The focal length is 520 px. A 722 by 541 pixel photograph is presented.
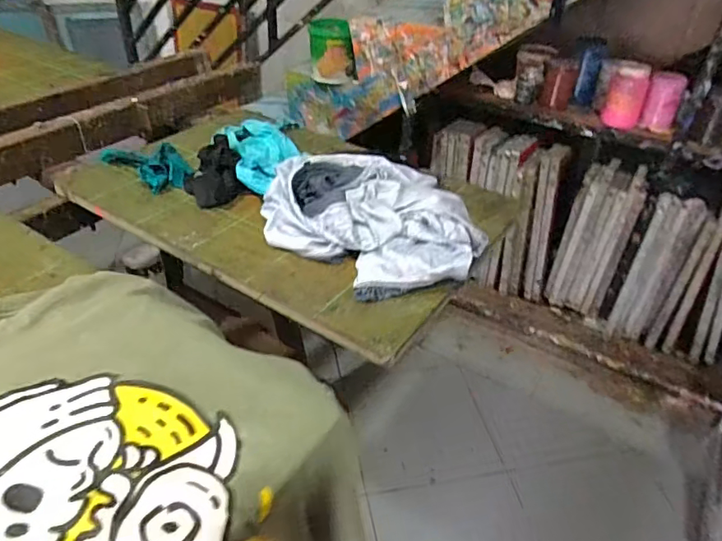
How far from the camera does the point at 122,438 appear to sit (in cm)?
45.4

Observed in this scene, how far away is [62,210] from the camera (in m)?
0.859

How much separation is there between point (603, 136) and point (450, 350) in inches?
35.93

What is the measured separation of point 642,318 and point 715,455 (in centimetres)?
47.1

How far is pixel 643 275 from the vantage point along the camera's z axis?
1722mm

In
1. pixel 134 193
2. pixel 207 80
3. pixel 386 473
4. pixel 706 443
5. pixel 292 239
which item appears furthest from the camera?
pixel 706 443

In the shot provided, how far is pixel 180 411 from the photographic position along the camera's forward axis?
475 millimetres

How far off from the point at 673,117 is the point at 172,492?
5.649 feet

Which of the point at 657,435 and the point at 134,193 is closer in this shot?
the point at 134,193

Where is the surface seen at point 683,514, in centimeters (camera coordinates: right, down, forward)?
(87.3, 66.0, 141.4)

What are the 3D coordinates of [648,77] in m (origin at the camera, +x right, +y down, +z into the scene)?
(0.871, -0.584, 1.584)

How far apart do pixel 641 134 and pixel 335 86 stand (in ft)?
3.350

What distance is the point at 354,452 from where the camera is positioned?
147.1 centimetres

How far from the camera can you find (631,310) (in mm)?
1816

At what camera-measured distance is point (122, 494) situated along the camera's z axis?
16.22 inches

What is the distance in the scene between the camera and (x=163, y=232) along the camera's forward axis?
721 millimetres

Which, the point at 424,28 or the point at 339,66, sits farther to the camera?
the point at 339,66

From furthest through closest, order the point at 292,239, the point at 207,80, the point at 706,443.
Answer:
the point at 706,443, the point at 207,80, the point at 292,239

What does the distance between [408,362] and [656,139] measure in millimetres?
1026

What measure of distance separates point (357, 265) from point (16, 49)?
1430 mm

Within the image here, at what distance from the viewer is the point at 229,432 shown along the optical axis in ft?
1.510

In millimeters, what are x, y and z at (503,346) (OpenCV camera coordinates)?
(526, 280, 1926)

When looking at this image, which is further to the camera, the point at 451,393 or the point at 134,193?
the point at 451,393
